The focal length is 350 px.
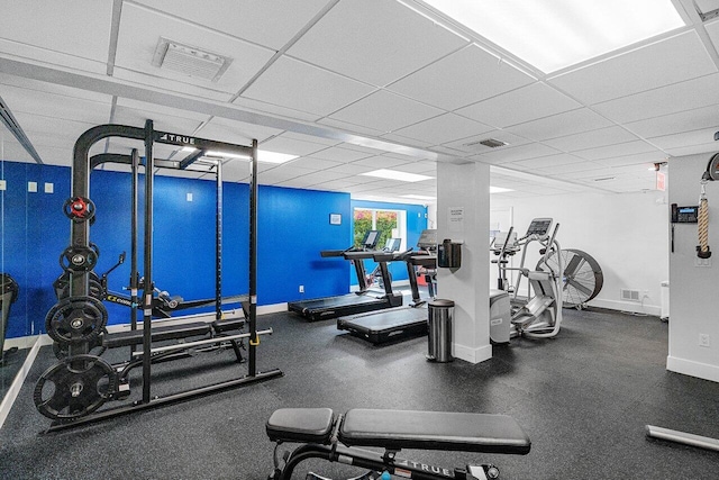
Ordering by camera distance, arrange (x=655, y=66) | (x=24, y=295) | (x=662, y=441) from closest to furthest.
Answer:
1. (x=655, y=66)
2. (x=662, y=441)
3. (x=24, y=295)

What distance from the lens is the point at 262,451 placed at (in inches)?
93.2

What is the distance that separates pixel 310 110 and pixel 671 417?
3799 millimetres

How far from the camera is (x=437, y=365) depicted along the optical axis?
399cm

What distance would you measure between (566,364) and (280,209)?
17.1 ft

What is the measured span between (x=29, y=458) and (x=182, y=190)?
164 inches

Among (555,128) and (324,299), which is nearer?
(555,128)

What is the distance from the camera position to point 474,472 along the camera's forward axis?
1.96m

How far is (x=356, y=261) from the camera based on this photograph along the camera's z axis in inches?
295

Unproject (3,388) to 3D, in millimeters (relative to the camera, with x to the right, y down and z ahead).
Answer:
(-3010, 1256, 2928)

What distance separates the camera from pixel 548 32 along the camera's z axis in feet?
5.41

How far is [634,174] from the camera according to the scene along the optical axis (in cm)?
500

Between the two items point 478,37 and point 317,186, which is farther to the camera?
point 317,186

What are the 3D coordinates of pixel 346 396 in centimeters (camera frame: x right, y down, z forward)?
(-12, 144, 320)

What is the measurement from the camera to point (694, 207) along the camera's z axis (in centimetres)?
364

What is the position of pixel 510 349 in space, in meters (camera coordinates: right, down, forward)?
(2.02, 1.45, 4.61)

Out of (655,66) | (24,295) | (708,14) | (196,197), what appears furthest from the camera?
(196,197)

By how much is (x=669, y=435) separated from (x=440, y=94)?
2.88 metres

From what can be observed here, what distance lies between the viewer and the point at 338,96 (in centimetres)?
231

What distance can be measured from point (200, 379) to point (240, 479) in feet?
5.82

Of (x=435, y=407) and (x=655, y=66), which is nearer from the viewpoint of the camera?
(x=655, y=66)

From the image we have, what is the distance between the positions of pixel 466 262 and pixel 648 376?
220cm

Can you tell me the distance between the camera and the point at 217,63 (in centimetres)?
188
